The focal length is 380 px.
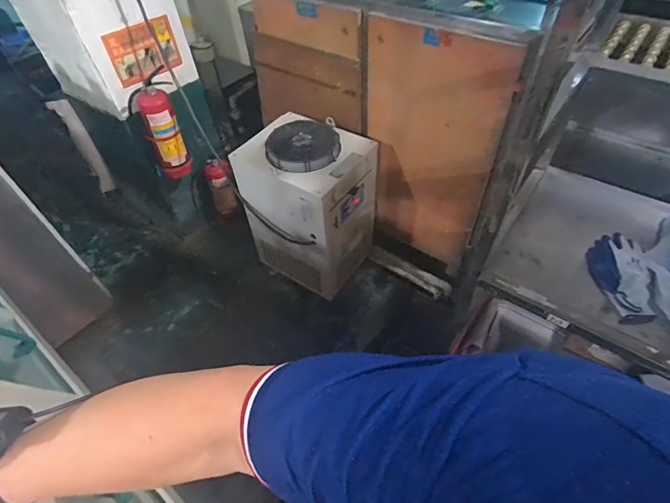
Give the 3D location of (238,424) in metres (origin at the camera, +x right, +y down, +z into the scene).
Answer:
(-0.075, 0.135, 0.298)

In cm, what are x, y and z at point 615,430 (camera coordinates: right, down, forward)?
(13.2, 8.4, 17.9)

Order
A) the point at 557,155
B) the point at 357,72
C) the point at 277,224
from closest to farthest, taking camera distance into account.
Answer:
the point at 557,155
the point at 357,72
the point at 277,224

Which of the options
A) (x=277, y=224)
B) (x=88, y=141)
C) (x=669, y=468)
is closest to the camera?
(x=669, y=468)

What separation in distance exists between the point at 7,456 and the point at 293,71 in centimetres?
152.4

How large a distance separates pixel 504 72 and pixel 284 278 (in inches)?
47.13

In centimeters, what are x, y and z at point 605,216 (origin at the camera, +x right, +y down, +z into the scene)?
(68.2, -8.9, 96.2)

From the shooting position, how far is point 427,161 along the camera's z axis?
1393mm

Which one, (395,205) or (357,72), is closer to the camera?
(357,72)

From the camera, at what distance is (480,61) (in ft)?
3.46

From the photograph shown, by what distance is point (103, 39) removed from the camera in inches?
53.84

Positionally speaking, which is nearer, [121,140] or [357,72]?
[357,72]

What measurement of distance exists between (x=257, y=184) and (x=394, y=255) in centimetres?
70.7

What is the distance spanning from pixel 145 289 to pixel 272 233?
826 millimetres

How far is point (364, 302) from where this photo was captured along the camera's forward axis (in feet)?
5.56

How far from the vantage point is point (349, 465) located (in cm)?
25.0

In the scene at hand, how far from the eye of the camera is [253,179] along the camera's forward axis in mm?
1393

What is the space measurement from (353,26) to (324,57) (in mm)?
191

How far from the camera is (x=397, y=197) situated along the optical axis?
61.59 inches

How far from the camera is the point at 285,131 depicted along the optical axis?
54.60 inches

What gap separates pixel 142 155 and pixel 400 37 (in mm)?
1172

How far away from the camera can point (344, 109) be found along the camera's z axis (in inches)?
59.68
